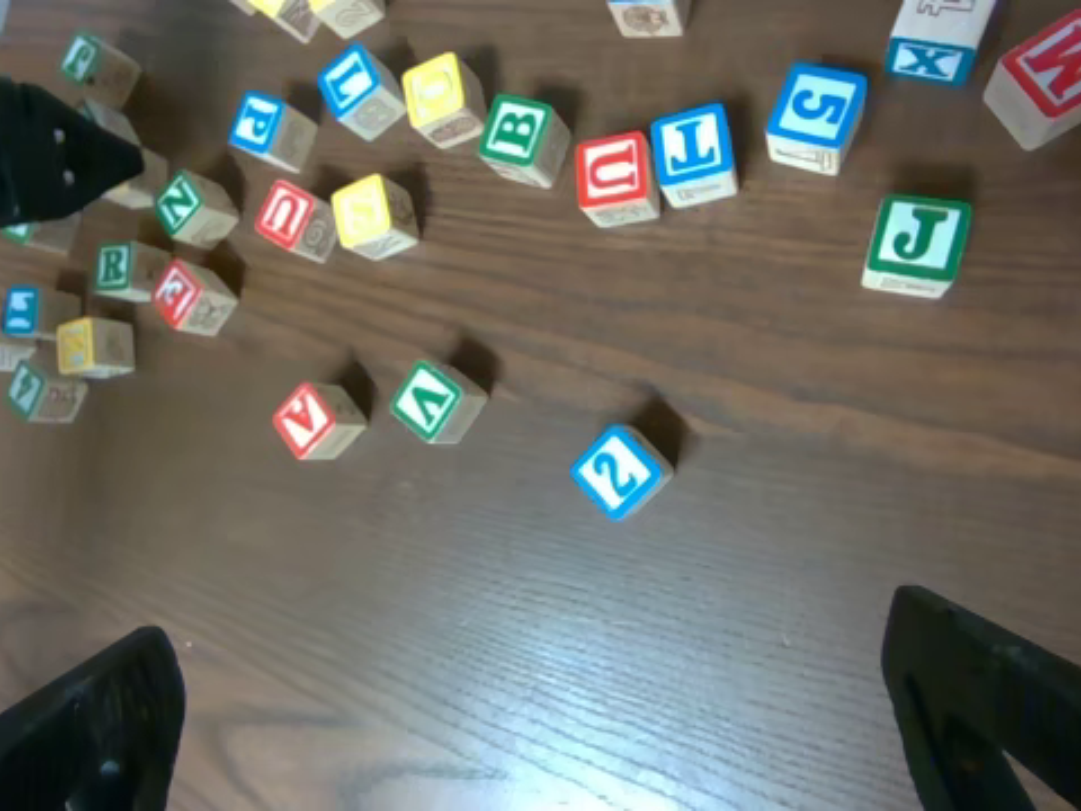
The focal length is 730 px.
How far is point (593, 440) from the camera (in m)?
0.341
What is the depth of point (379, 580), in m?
0.381
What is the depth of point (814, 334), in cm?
30.7
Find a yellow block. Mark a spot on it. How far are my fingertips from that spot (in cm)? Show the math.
Where the fingertips would meet: at (506, 670), depth ≈ 9.5 cm
Yellow block: at (433, 79), depth ≈ 35.1 cm
Forward = object depth − fingertip depth = 35.1 − 9.5 = 25.6 cm
Right of the fingertips ≈ -3.6 cm
Down from the fingertips ≈ -19.0 cm
Straight-line distance = √(forward² + right² + down²) = √(25.6² + (-3.6)² + (-19.0)²) = 32.1 cm
